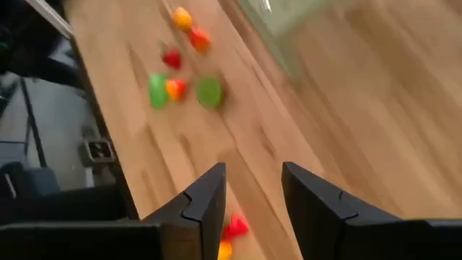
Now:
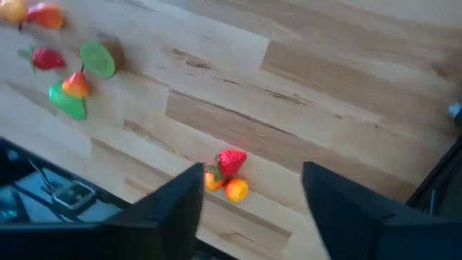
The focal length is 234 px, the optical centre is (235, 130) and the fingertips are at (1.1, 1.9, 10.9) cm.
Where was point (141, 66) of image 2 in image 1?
[228, 114]
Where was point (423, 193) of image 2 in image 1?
out of view
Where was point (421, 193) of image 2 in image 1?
out of view
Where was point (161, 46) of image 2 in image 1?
[254, 117]
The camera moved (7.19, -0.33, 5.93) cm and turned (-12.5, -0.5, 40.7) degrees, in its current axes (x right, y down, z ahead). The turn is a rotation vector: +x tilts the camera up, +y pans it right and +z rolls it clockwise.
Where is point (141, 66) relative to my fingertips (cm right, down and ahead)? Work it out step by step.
Match in image 1: (228, 114)
Lens distortion: small
With the camera's turn undone = (228, 114) rotated by (12.5, 0.5, -40.7) degrees = (203, 74)
Parallax in x = 203 - 141 = 62 px
Pixels from centre = 203 - 235 = -32 px
Depth = (focal length * move right - pixels from centre * move ahead) / parallax = (234 * 7.19 - (-32) * 5.93) / 62 = (1682.46 - (-189.76)) / 62 = 1872.22 / 62 = 30.2 cm
Right of the camera ~ -12.3 cm
Down from the camera ~ -8.4 cm
Offset = (right, down, depth) - fingertips = (-12.3, -8.4, 30.2) - (1.1, 1.9, 10.9) = (-13.4, -10.3, 19.3) cm
Is that point where the fingertips would close? no
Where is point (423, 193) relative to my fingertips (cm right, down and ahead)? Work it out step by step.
Match in image 1: out of view, so can't triangulate
Depth ~ 23.3 cm
Right of the camera ~ 18.9 cm
Down from the camera ~ 6.4 cm
Offset = (right, down, depth) - fingertips = (18.9, 6.4, 23.3) - (1.1, 1.9, 10.9) = (17.8, 4.5, 12.4) cm
Is that point where the fingertips would close? no
